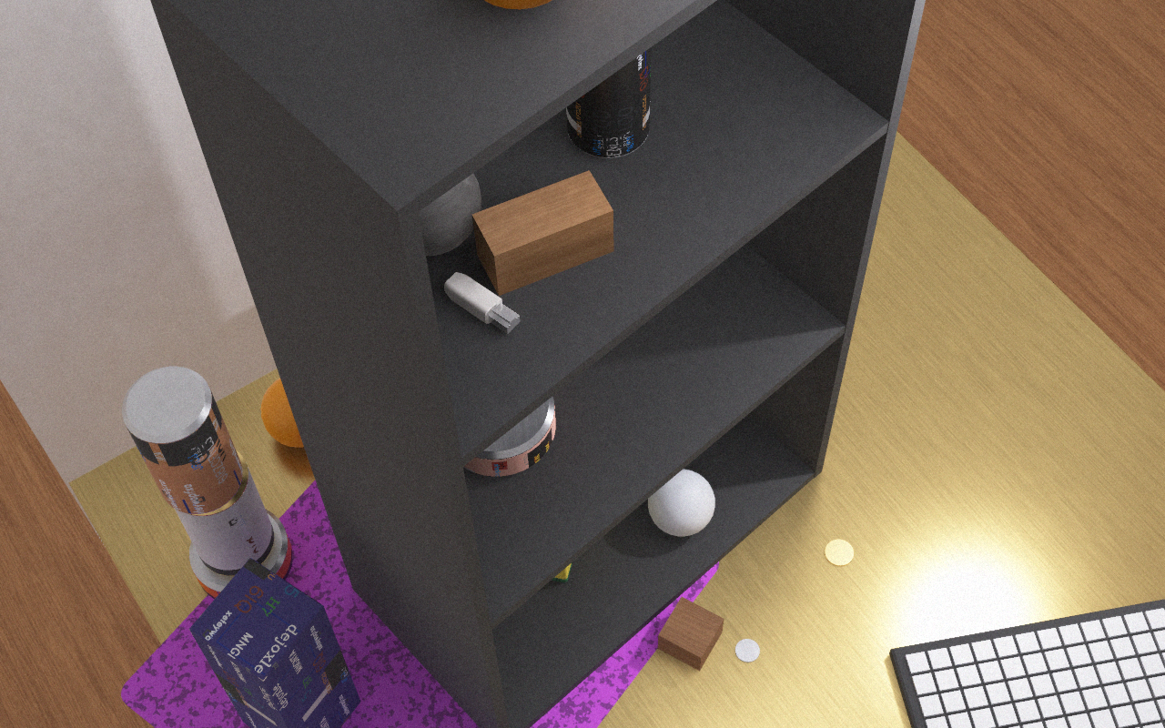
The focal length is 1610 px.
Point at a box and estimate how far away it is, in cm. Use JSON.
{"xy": [276, 653], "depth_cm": 116.2}
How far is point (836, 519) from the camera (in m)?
1.43
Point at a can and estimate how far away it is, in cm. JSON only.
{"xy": [183, 439], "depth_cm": 117.4}
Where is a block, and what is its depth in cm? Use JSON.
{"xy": [543, 232], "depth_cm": 94.8}
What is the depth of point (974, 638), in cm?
135.5
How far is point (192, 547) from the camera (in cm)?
139.2
